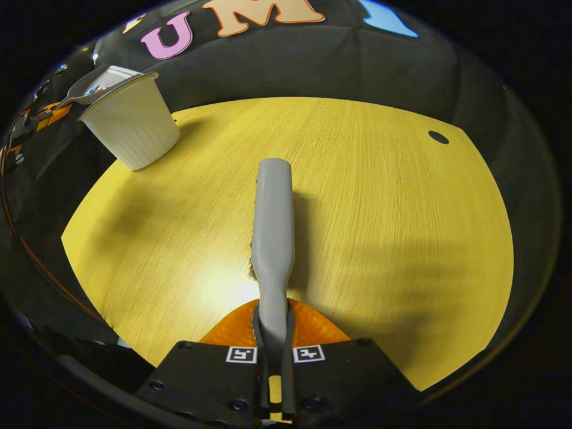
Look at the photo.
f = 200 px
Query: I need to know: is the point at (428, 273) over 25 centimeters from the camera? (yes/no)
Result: no
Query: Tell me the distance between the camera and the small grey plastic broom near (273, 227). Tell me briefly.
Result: Depth: 12.0 centimeters.
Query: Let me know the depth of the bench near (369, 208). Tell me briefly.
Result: The bench near (369, 208) sits about 17.6 centimeters away.
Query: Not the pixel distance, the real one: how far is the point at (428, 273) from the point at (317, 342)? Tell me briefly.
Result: roughly 13.2 centimeters
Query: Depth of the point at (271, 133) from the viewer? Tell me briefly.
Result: About 25.6 centimeters.
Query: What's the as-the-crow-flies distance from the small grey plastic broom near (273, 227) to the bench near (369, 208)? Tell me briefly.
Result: It comes to 10.7 centimeters.
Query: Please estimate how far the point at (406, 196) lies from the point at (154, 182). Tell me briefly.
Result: Looks like 34.3 centimeters.
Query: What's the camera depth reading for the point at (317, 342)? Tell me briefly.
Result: It's about 7.4 centimeters away.
